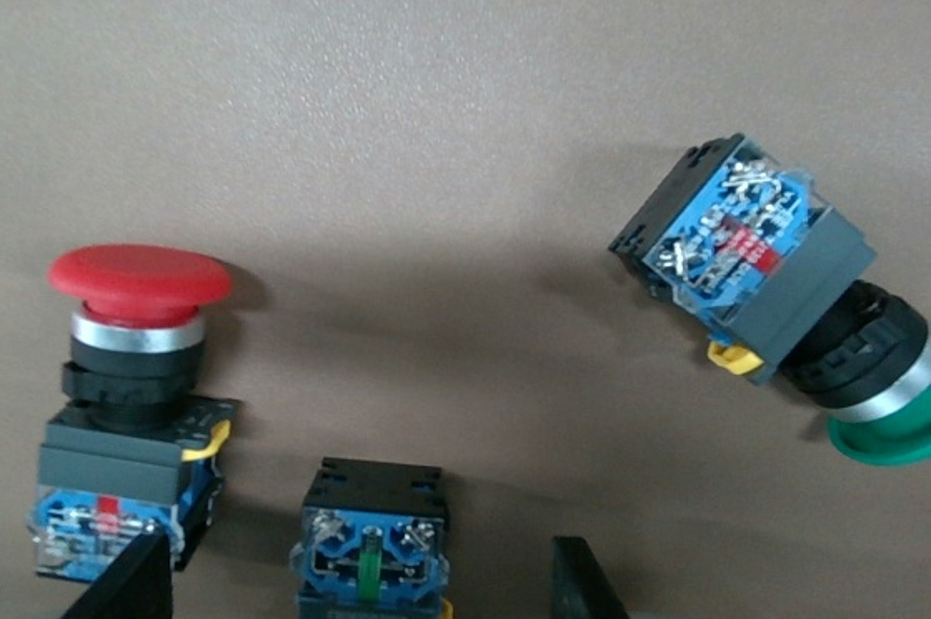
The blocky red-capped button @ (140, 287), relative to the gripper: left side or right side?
left
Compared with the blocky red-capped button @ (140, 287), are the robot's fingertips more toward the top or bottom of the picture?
bottom
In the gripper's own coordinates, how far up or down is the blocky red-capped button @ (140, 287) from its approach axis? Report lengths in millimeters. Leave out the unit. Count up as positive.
+68
